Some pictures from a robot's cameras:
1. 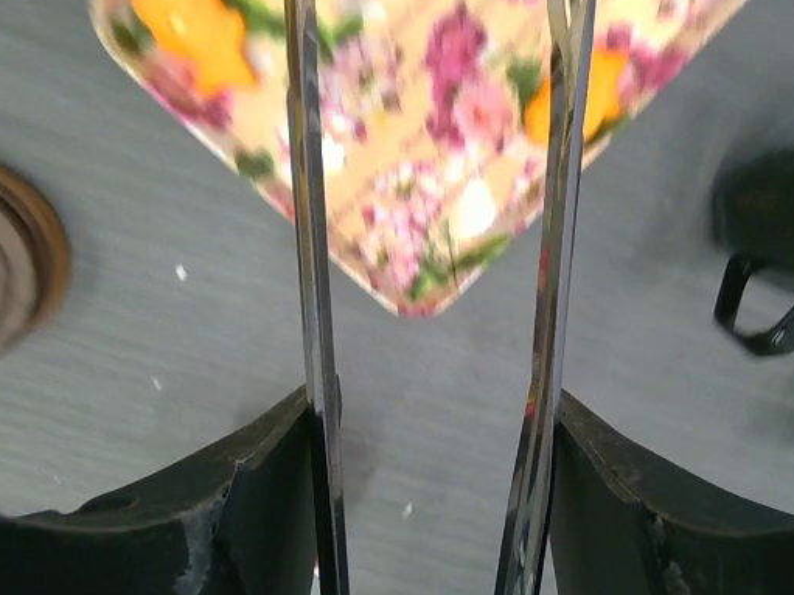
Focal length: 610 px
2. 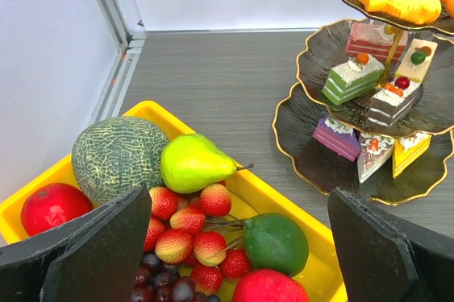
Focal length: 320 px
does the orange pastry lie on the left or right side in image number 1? Left.
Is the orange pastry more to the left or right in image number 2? Right.
